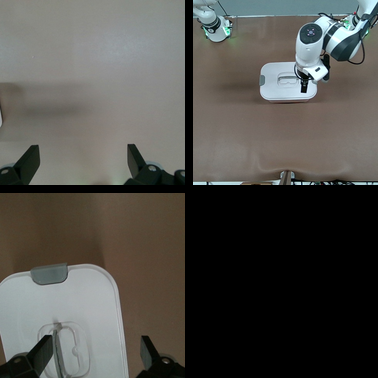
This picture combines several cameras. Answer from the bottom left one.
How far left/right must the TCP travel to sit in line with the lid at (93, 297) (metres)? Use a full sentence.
In the left-right direction, the lid at (93, 297) is displaced from the claw by 0.012 m left.
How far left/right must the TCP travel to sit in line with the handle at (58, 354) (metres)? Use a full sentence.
In the left-right direction, the handle at (58, 354) is displaced from the claw by 0.080 m left.
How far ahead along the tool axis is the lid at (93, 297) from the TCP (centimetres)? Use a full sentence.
Counting only the direction the gripper points, the lid at (93, 297) is ahead of the jaw tips by 11.3 cm.
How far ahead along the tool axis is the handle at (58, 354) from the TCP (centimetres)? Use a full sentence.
The along-axis distance from the fingertips to the handle at (58, 354) works out to 10.9 cm.
